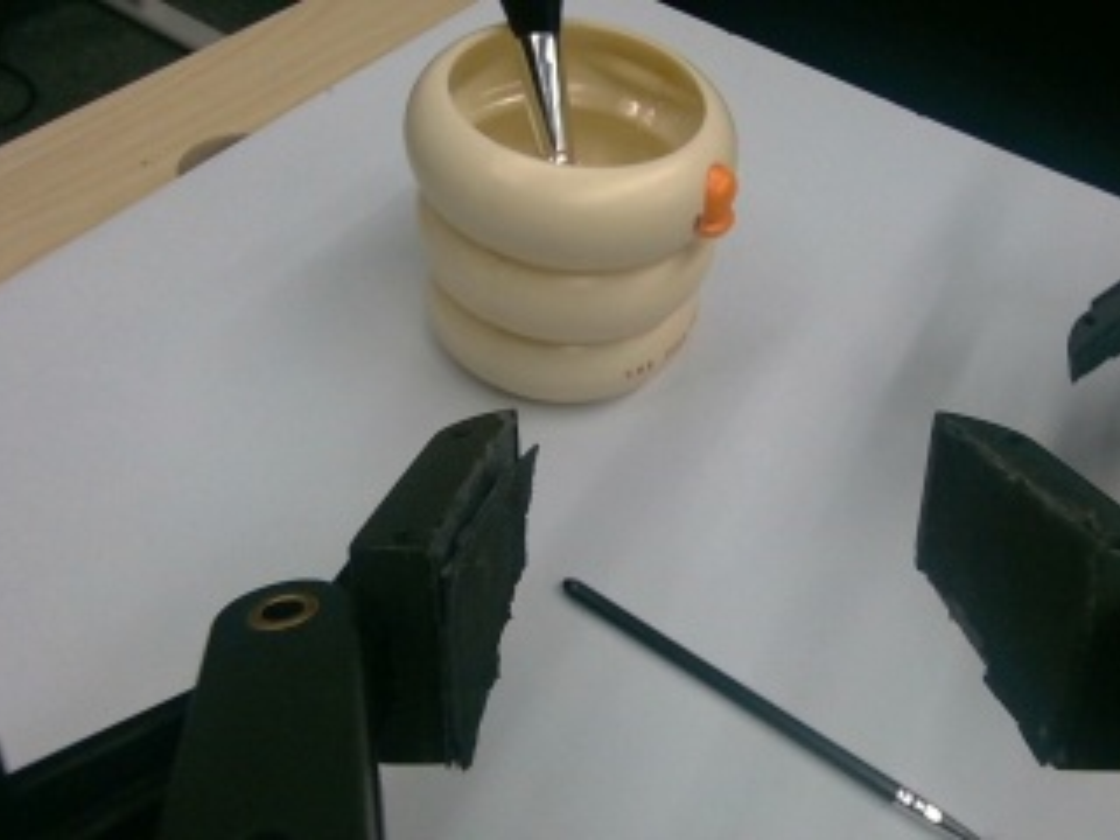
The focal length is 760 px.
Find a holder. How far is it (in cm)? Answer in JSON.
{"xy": [572, 208], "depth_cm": 20.5}
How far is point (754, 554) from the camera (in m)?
0.253
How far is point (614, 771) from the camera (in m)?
0.209
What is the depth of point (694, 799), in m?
0.207
